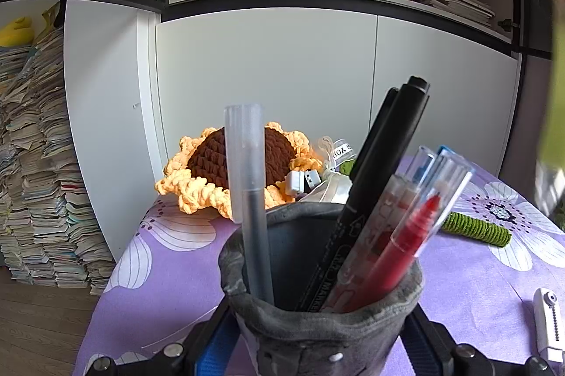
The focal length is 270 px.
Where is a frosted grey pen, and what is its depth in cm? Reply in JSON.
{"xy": [245, 142], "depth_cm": 7.6}
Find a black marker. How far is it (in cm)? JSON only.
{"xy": [393, 136], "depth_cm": 7.6}
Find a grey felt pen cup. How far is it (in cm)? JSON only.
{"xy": [317, 365], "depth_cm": 7.6}
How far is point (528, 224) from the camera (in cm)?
30.7
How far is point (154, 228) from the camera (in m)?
0.260
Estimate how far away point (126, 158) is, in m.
0.491
